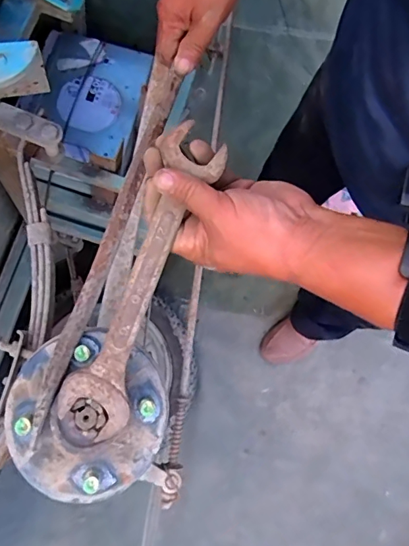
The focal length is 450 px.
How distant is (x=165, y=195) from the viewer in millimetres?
340

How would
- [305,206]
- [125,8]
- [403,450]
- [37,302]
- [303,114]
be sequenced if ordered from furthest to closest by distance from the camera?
[403,450], [125,8], [303,114], [37,302], [305,206]

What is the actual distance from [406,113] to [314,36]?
1186mm

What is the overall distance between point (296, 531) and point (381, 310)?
1.027 meters

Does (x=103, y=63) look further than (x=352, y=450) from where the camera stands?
No

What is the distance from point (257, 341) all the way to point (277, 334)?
0.183ft

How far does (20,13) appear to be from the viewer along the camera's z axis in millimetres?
525

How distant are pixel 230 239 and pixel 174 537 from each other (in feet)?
3.328

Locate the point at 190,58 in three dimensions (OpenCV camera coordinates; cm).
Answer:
(-1.4, -21.5, 43.1)

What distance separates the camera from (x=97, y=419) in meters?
0.377

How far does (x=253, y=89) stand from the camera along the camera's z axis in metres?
1.294

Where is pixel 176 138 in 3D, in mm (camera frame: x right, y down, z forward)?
(-22, -106, 343)

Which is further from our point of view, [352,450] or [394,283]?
[352,450]

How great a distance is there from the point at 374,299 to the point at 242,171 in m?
1.008

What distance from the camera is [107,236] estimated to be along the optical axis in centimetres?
40.9

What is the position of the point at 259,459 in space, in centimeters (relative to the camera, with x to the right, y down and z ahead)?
(12.5, 43.7, 115.9)

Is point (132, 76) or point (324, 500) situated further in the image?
point (324, 500)

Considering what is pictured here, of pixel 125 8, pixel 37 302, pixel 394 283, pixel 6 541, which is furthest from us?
pixel 6 541

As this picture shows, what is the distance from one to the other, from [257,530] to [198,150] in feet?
3.453

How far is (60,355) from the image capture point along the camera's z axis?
386 mm

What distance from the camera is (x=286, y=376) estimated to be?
1.198m

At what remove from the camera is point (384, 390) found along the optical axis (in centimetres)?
123.7

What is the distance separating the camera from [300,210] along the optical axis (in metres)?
0.333
